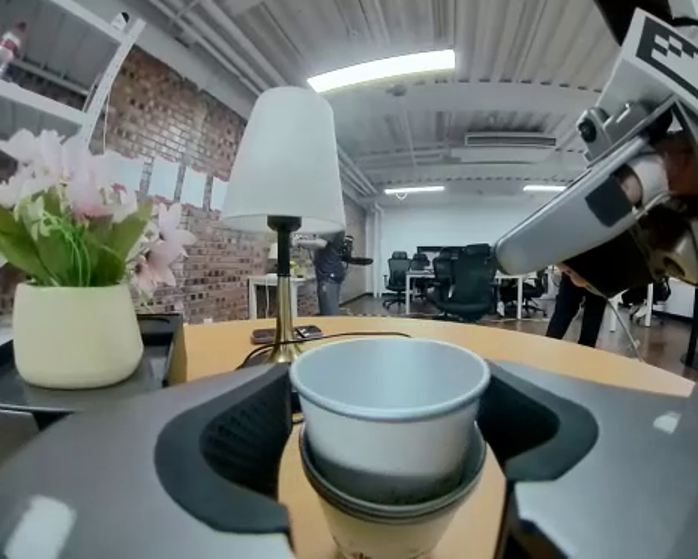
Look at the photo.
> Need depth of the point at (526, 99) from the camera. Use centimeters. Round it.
156 cm
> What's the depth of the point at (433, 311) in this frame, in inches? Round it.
156 in
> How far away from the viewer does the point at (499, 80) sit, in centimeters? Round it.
159 cm
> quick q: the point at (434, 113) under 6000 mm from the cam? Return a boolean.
True
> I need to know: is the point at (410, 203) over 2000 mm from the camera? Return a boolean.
True
